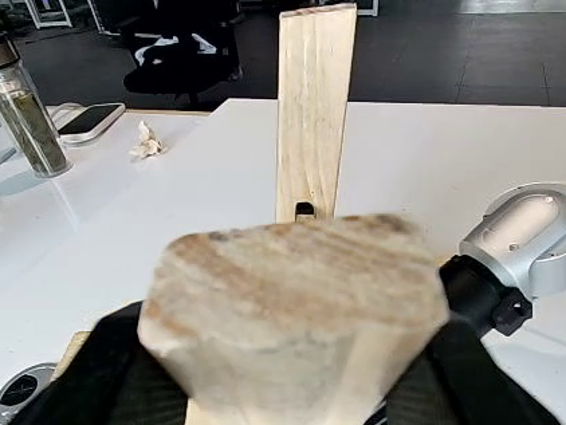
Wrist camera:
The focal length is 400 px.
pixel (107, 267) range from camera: 434 millimetres
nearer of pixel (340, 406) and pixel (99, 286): pixel (340, 406)
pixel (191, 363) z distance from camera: 66 millimetres
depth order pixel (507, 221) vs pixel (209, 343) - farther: pixel (507, 221)
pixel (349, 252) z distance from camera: 72 millimetres
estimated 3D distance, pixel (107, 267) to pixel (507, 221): 378 millimetres
